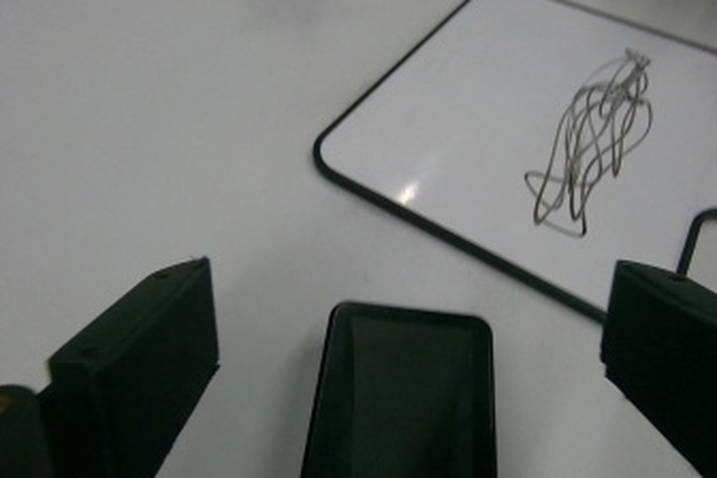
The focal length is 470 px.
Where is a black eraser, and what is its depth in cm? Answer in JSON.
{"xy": [402, 406], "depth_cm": 12.7}
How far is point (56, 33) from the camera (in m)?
0.269
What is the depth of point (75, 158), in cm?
21.3
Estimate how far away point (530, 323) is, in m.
0.172
